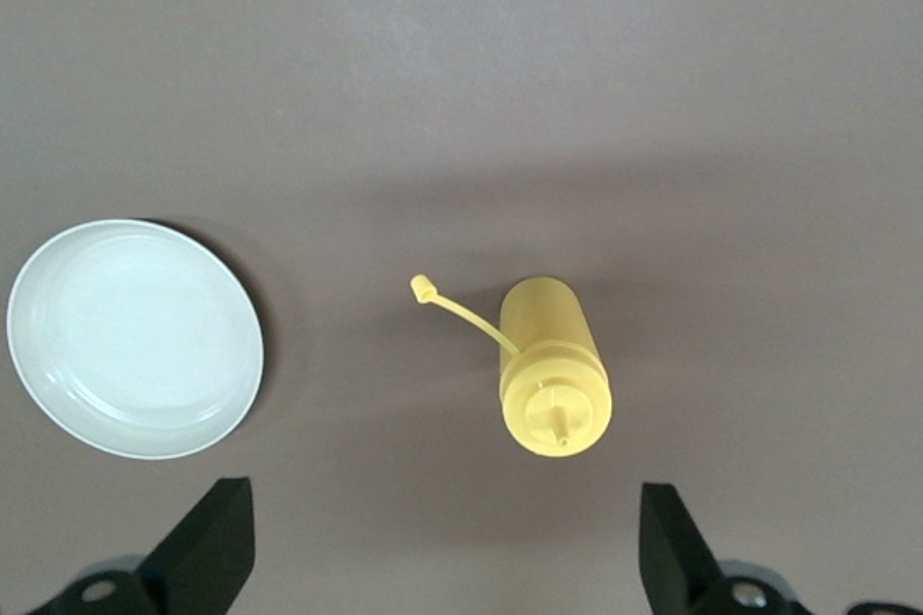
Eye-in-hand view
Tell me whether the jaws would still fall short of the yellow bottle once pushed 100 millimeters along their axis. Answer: yes
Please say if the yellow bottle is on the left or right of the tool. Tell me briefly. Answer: It's right for the yellow bottle.
